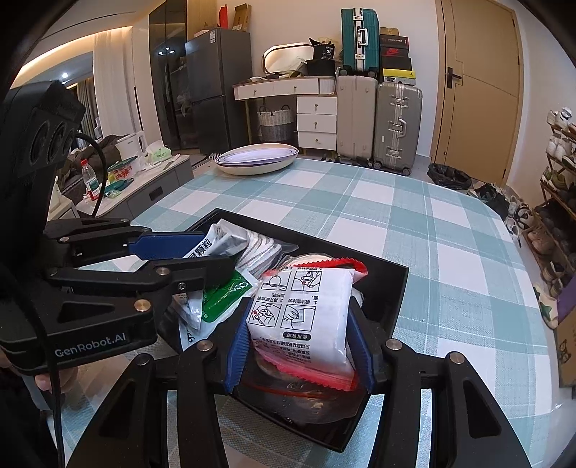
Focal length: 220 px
Q: Less than 20 cm from the camera: is that where the red-edged white packet at (x=304, y=317) is?
A: Yep.
Q: Give the depth of the point at (x=356, y=329) relative to the camera.
A: Approximately 8.8 cm.
Q: Find the distance between the green packet at (x=225, y=292) and the red-edged white packet at (x=304, y=317).
A: Approximately 6.5 cm.
Q: Guess how far the green packet at (x=225, y=292) is from the lens.
A: Approximately 13.5 cm.
Q: Is the point at (x=387, y=113) farther from the camera than the point at (x=237, y=203), or is it the other way around?
A: The point at (x=387, y=113).
